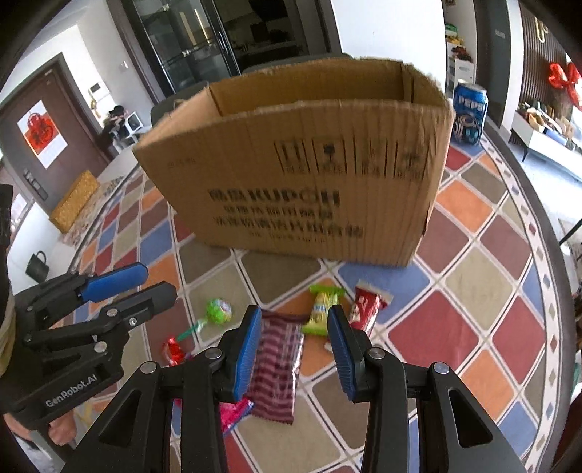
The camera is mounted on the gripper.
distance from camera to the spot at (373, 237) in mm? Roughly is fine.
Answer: ~162mm
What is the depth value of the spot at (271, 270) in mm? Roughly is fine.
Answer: ~227mm
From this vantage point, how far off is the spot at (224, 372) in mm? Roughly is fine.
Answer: ~72mm
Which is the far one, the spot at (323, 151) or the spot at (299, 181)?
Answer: the spot at (299, 181)
